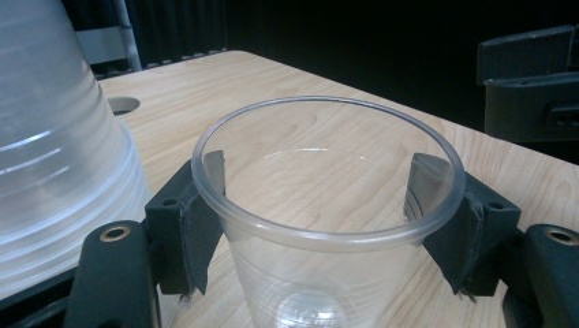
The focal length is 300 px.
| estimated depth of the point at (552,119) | 10.6cm |
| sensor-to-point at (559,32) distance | 14.6cm |
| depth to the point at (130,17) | 186.9cm |
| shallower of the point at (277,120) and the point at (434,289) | the point at (277,120) |
